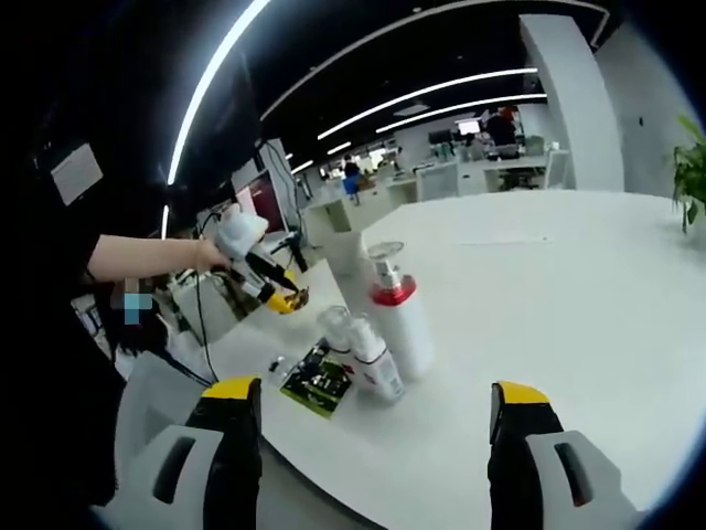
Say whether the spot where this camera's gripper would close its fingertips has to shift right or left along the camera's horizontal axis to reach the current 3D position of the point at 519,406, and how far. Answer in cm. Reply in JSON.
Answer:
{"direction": "right", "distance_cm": 5.2}

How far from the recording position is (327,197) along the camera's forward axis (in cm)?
349.6

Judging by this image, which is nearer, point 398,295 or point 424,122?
point 398,295

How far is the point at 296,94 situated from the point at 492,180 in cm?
336.2

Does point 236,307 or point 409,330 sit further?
point 236,307

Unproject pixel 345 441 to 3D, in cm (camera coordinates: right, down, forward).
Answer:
(-2.3, 18.7, 21.0)

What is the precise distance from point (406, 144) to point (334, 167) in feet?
5.87

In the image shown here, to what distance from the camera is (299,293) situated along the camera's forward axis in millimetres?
430

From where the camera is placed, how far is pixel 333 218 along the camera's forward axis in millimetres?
3687

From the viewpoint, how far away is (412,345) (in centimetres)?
23.3

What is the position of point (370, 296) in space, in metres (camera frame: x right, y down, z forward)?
(0.004, 0.023, 0.234)

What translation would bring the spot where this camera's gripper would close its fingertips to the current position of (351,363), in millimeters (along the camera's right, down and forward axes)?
(-27, 40, 106)

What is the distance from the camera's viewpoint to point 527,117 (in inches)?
128.69

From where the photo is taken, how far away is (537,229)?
487 millimetres

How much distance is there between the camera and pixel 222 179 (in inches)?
28.83

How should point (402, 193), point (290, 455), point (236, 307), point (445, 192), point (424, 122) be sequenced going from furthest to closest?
point (424, 122), point (402, 193), point (445, 192), point (236, 307), point (290, 455)

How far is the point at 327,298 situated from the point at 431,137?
5.29 metres

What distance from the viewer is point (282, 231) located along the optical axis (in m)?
0.75

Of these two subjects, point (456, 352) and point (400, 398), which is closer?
point (400, 398)

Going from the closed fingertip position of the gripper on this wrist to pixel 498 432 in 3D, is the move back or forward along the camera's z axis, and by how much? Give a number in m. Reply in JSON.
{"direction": "back", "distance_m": 0.063}

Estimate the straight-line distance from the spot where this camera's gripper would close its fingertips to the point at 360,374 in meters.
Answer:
0.12

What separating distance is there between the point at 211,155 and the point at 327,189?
9.345 ft

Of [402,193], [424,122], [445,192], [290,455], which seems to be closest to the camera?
[290,455]

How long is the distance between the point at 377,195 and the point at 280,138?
334.1 cm

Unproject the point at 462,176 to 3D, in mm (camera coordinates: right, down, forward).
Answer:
(1001, -1013, 2100)

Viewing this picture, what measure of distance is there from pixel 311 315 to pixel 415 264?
270 mm

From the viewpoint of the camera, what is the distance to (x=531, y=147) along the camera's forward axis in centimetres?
254.6
